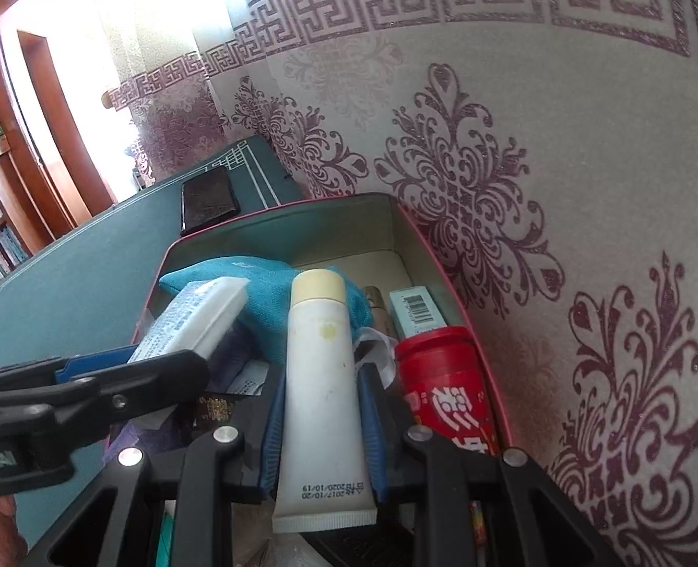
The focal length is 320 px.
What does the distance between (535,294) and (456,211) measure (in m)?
0.067

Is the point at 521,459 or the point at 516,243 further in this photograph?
the point at 516,243

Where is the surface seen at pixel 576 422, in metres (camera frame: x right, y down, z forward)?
(0.102, 0.059, 0.106)

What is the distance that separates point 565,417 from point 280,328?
0.141m

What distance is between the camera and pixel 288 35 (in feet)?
0.558

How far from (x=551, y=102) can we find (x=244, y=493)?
146 mm

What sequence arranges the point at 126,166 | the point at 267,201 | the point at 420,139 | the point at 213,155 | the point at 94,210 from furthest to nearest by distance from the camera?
the point at 126,166 → the point at 94,210 → the point at 213,155 → the point at 267,201 → the point at 420,139

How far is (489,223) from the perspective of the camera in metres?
0.148

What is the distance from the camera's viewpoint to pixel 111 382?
2.98 inches

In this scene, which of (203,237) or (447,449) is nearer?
(447,449)

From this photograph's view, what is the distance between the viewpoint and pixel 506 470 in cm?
6.3

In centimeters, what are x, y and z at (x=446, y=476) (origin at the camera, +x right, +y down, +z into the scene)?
(2.3, 4.4, 6.2)

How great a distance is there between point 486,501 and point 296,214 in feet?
0.734

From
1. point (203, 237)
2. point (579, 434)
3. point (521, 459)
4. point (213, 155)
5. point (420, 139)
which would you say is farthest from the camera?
point (213, 155)

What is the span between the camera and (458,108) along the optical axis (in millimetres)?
126

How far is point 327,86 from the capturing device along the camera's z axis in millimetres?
191

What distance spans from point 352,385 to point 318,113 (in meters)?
0.195

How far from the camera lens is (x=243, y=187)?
1.334 ft

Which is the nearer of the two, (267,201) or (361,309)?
(361,309)

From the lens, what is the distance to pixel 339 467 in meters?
0.082

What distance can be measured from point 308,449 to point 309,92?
0.223m

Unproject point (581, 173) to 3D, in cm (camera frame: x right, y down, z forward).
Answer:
(7.9, -3.7, 8.3)

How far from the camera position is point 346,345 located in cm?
11.9
